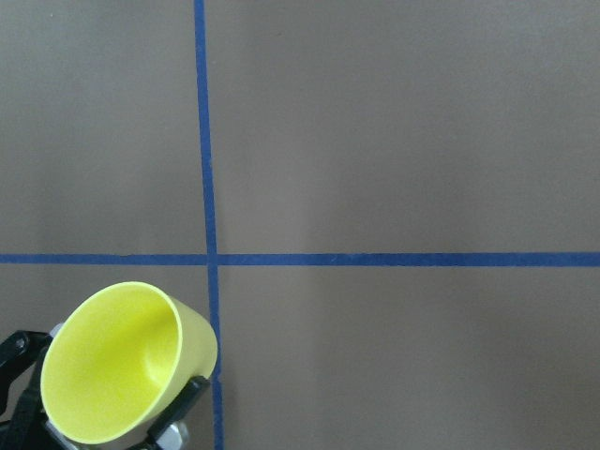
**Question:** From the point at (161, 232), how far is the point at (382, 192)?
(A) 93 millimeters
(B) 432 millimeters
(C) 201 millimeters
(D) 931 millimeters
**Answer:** (C) 201 millimeters

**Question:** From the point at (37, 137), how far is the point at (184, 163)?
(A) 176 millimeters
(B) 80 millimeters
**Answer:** (A) 176 millimeters

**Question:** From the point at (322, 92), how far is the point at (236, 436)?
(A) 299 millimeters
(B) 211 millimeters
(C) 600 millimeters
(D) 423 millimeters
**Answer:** (A) 299 millimeters

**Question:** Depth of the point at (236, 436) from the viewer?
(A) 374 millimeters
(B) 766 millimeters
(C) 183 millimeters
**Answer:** (A) 374 millimeters

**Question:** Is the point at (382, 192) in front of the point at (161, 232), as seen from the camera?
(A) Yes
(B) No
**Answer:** (A) Yes

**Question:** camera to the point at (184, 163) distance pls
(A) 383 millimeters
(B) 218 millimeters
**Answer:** (A) 383 millimeters

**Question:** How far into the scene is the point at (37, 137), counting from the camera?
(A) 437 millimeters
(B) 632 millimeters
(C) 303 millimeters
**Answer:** (A) 437 millimeters

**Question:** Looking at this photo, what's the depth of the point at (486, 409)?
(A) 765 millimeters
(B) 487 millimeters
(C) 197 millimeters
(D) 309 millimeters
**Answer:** (D) 309 millimeters

